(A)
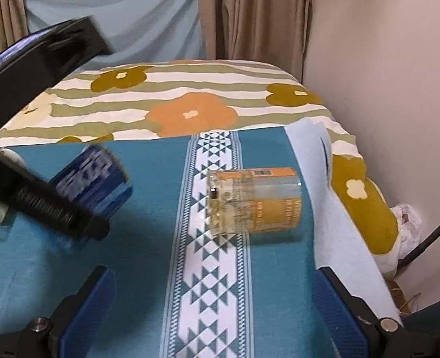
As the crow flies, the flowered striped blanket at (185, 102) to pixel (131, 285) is 29.2 inches.
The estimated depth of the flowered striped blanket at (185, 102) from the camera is 33.6 inches.
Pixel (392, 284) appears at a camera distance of 23.9 inches.
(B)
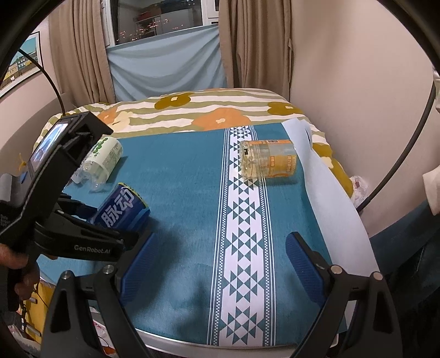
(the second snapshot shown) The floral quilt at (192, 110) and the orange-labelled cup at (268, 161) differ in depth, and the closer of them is the orange-labelled cup.
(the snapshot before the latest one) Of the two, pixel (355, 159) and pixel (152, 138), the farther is pixel (152, 138).
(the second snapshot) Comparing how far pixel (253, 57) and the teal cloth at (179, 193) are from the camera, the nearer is the teal cloth at (179, 193).
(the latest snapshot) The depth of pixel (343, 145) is 26.4 inches.
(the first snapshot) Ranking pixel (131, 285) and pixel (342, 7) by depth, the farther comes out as pixel (342, 7).
